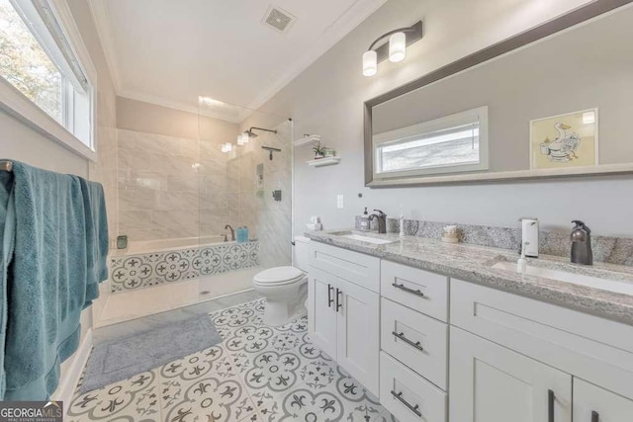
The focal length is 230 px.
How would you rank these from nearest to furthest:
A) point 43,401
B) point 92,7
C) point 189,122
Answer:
point 43,401
point 92,7
point 189,122

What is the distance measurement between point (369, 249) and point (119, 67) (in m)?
3.45

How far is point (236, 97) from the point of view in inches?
130

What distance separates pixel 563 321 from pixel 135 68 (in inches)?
155

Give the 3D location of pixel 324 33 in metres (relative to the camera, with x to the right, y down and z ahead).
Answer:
(0.08, -1.62, 2.07)

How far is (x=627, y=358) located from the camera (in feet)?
1.81

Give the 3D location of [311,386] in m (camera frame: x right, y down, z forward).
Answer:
(-0.03, 1.09, 1.41)

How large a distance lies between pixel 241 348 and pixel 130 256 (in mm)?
1818

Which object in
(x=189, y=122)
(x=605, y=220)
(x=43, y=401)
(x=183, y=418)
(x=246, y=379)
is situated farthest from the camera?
(x=189, y=122)

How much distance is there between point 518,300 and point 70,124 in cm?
271

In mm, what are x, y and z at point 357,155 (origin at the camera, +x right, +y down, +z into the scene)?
(347, -468, 1928)

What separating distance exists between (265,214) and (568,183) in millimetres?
2690

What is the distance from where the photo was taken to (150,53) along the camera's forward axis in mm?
2365

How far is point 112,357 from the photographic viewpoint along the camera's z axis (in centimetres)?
166

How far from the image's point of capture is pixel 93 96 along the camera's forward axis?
186cm

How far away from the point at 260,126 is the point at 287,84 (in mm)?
655

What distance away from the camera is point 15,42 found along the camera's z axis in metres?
0.97

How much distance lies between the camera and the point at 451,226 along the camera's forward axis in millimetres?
1344

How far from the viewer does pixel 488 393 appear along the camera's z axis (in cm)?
78

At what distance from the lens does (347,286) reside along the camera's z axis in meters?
1.37

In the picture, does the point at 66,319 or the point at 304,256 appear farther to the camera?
the point at 304,256

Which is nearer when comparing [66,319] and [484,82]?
[66,319]

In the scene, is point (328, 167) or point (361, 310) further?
point (328, 167)
